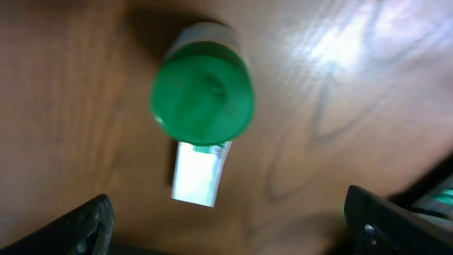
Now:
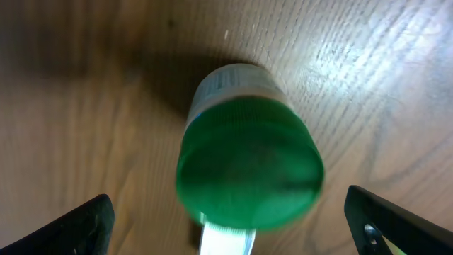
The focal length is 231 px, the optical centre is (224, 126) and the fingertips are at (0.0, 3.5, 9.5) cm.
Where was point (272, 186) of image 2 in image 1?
[218, 107]
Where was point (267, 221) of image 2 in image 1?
[217, 138]
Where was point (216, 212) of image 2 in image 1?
[178, 126]
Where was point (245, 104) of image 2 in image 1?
[204, 46]
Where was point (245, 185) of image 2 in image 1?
[199, 104]
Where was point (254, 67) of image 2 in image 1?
[222, 27]
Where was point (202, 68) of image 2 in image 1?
[180, 26]
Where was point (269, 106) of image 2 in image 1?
[221, 50]
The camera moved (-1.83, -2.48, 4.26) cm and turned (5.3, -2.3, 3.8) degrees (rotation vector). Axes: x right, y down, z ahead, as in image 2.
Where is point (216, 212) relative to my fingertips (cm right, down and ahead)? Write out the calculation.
Match in image 1: (178, 126)
Lens distortion: small
With the camera's turn undone = (178, 126) rotated by (-5.3, 2.3, -3.8) degrees = (188, 150)
Disparity in y = 150 − 212 = -62 px
Pixels from centre = 150 − 126 = 24 px
Depth = (focal length × move down − pixels from centre × move ahead) ÷ disparity = (231 × (-2.48) − 24 × 4.26) ÷ (-62) = (-572.88 − 102.24) ÷ (-62) = -675.12 ÷ (-62) = 10.9 cm
Right of the camera = (x − centre x) × depth ÷ focal length = (216 − 224) × 10.9 ÷ 231 = -0.4 cm
Down from the camera = (y − centre y) × depth ÷ focal length = (212 − 126) × 10.9 ÷ 231 = 4.1 cm
Offset = (right, down, depth) − fingertips = (-0.4, 4.1, 10.9) − (0.0, 3.5, 9.5) = (-0.4, 0.6, 1.4) cm
Would closing now pinch that exact spot? maybe
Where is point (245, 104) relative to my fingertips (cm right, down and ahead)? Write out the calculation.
Match in image 1: (204, 46)
Lens distortion: small
With the camera's turn undone = (204, 46) rotated by (-5.3, 2.3, -3.8) degrees = (209, 71)
Disparity in x = 209 − 245 = -36 px
Pixels from centre = 209 − 224 = -15 px
Depth = (focal length × move right − pixels from centre × move ahead) ÷ disparity = (231 × (-1.83) − (-15) × 4.26) ÷ (-36) = (-422.73 − (-63.9)) ÷ (-36) = -358.83 ÷ (-36) = 10.0 cm
Right of the camera = (x − centre x) × depth ÷ focal length = (245 − 224) × 10.0 ÷ 231 = 0.9 cm
Down from the camera = (y − centre y) × depth ÷ focal length = (104 − 126) × 10.0 ÷ 231 = -1.0 cm
Offset = (right, down, depth) − fingertips = (0.9, -1.0, 10.0) − (0.0, 3.5, 9.5) = (0.9, -4.5, 0.5) cm
Would closing now pinch that exact spot? no
